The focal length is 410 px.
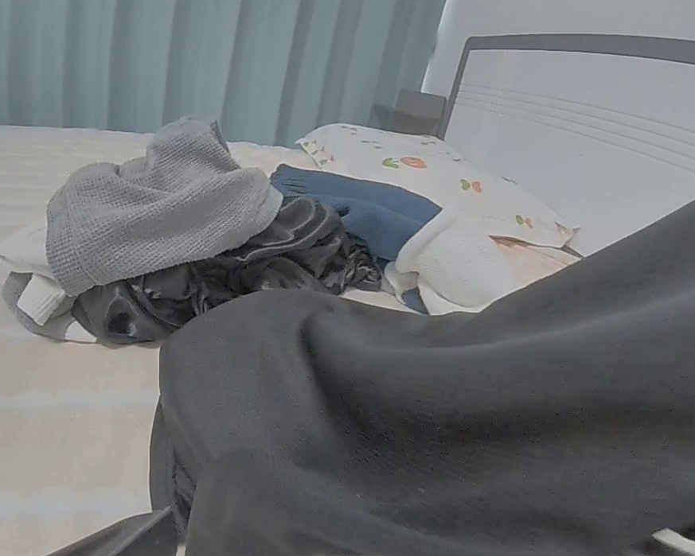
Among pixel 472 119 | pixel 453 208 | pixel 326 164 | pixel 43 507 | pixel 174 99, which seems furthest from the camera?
pixel 174 99

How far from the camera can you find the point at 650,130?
0.58 metres

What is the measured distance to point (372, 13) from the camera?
1.38 m

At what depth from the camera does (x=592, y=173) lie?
701 mm

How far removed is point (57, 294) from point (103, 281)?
4.3cm

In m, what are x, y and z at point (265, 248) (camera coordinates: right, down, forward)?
(-0.070, -0.026, 0.351)

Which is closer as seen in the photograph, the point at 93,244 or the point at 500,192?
the point at 93,244

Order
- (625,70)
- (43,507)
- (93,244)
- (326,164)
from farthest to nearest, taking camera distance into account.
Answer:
(326,164) > (625,70) > (93,244) > (43,507)

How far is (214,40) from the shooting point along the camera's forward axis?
1275mm

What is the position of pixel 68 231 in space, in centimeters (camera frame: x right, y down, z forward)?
(-18.1, -3.3, 24.1)

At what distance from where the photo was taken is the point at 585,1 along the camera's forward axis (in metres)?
0.74

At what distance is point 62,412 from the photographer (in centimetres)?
21.2

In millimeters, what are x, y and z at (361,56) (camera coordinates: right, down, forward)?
(49, -830, 1453)

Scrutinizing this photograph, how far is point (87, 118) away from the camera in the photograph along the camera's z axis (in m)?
1.27

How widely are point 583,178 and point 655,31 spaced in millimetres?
315

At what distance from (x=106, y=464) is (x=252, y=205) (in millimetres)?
220

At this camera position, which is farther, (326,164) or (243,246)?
(326,164)

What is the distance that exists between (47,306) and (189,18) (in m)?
1.35

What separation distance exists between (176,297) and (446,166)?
588mm

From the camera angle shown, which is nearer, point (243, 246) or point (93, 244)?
point (93, 244)

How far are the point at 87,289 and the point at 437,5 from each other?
5.295 ft

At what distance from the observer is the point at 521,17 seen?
954mm

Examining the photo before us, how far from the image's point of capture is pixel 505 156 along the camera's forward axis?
96.1 cm
